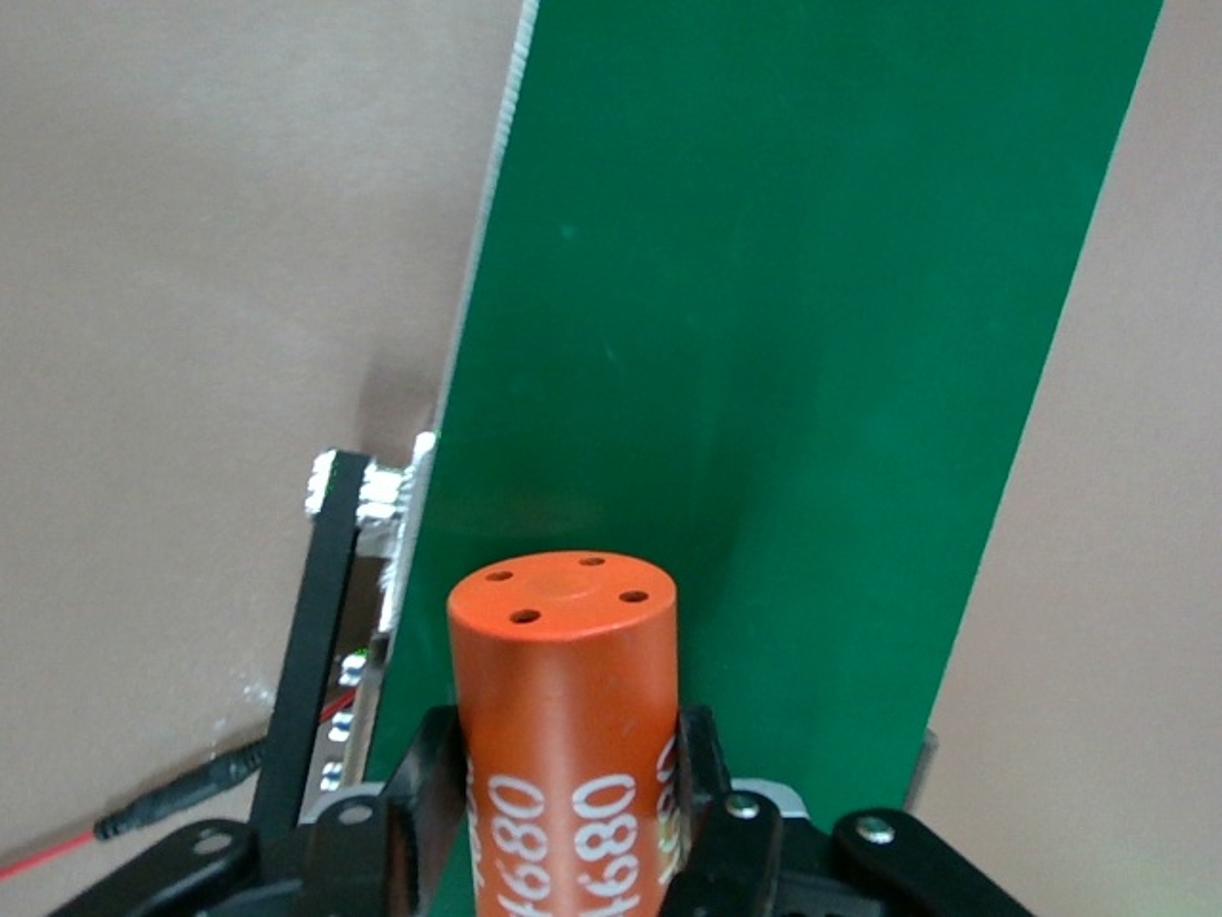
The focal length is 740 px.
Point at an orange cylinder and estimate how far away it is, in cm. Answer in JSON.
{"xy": [562, 635], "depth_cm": 12.1}
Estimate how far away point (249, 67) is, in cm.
20.2
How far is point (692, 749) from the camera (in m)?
0.14
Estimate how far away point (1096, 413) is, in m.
0.28
